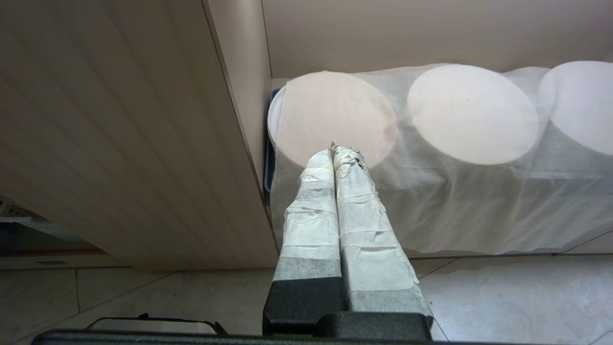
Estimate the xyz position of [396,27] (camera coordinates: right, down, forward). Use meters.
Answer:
(0.198, -0.329, 0.676)

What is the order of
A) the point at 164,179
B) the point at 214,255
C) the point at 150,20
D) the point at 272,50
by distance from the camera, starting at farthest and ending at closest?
the point at 214,255 > the point at 272,50 > the point at 164,179 > the point at 150,20

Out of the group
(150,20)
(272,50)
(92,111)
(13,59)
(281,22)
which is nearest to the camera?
(150,20)

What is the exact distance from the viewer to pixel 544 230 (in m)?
0.683

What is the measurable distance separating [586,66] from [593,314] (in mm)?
673

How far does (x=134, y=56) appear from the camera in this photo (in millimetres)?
269

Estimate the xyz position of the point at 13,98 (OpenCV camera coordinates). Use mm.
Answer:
(-297, -78, 306)

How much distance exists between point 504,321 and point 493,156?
56.5cm

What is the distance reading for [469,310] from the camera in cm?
84.2

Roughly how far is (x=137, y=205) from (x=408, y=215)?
49.9cm

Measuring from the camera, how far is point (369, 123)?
0.577m

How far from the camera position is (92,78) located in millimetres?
288

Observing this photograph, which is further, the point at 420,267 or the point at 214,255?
the point at 420,267

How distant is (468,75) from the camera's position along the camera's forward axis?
0.623 metres

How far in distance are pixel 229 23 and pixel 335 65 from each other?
46.8cm

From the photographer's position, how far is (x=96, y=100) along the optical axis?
31.4 centimetres

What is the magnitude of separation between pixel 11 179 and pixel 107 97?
0.888 feet

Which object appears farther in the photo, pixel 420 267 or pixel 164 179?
pixel 420 267

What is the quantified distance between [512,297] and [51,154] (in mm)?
1089

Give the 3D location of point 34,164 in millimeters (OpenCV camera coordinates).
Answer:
(-367, -14, 409)

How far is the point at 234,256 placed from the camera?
0.783 meters

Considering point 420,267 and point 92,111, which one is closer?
point 92,111

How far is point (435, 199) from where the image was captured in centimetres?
56.6
